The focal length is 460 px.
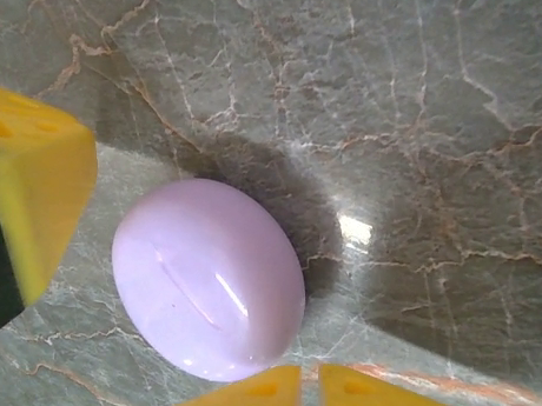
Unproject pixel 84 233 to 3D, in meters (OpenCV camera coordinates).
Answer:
(-0.059, 0.010, 0.150)

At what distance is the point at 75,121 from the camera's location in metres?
0.109

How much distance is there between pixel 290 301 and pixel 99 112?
73 mm

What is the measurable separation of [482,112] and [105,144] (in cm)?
9.7

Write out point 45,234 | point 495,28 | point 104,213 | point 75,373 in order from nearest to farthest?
point 495,28
point 45,234
point 104,213
point 75,373

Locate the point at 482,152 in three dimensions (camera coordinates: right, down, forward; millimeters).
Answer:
(37, -9, 78)

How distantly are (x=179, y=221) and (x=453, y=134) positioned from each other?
0.056 m

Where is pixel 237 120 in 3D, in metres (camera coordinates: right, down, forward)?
(-0.007, -0.018, 0.103)

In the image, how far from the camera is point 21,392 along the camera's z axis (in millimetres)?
223

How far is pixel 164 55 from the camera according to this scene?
10.8cm

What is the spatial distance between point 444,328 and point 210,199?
0.056m

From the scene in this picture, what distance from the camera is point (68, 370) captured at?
18.9cm

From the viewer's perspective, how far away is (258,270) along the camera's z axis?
0.092 metres

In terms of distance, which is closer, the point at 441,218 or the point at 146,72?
the point at 441,218

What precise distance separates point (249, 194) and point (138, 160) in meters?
0.035

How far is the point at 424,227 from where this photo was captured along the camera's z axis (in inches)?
3.46

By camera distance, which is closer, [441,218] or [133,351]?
[441,218]

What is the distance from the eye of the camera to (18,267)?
0.283 feet

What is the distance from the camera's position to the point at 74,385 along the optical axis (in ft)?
0.627

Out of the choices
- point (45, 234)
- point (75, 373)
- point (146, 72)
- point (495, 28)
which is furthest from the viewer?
point (75, 373)

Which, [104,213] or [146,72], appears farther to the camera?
[104,213]

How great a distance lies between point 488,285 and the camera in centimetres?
8.5
